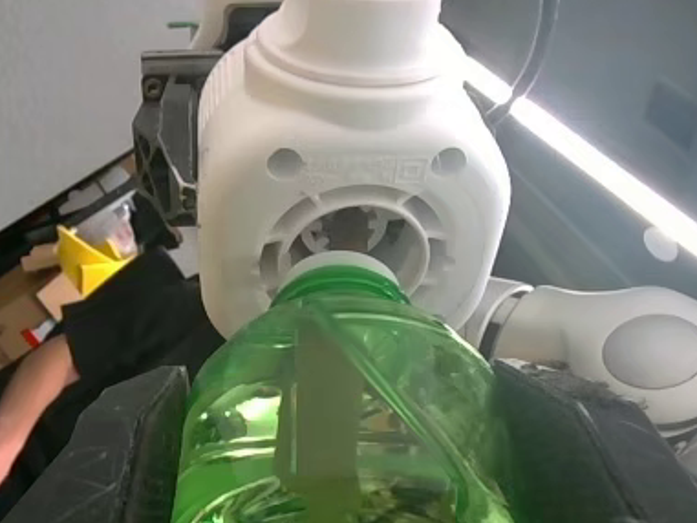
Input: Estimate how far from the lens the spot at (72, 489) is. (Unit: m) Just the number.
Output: 0.066
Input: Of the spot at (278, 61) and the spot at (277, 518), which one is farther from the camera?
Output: spot at (278, 61)
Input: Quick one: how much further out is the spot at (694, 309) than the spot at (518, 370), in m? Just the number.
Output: 0.218
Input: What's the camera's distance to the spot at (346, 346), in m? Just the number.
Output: 0.094
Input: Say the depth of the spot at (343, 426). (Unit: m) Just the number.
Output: 0.087
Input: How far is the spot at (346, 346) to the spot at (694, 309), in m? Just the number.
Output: 0.263
